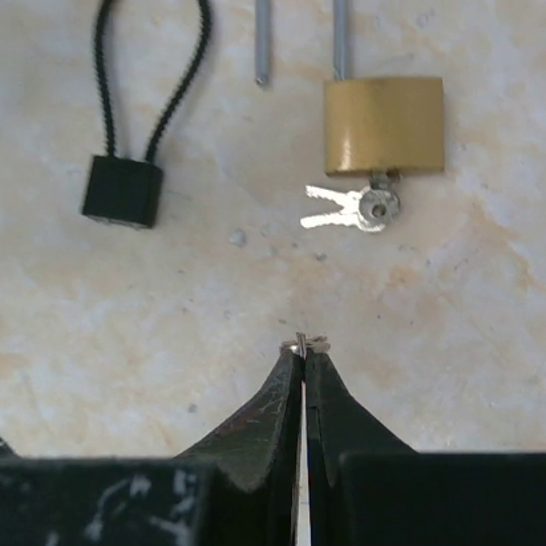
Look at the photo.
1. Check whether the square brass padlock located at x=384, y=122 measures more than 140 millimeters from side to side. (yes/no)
No
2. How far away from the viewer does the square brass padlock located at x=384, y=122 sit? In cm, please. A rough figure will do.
24 centimeters
